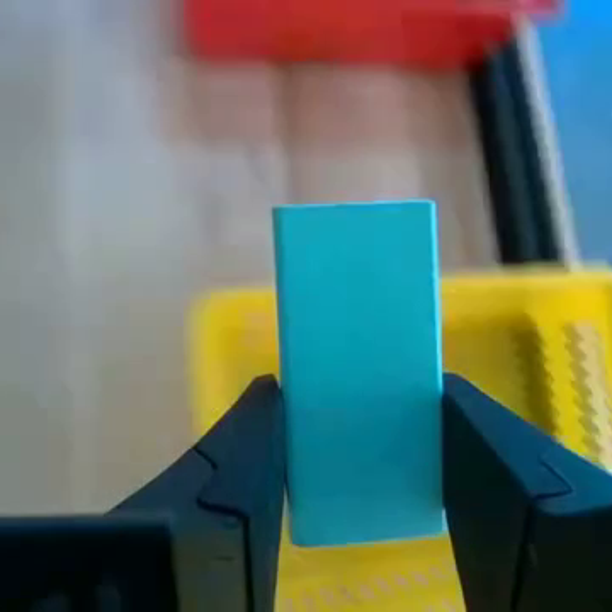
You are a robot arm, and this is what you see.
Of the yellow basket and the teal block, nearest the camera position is the teal block.
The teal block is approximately 2.6 cm in width.
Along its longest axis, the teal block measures 5.5 cm.
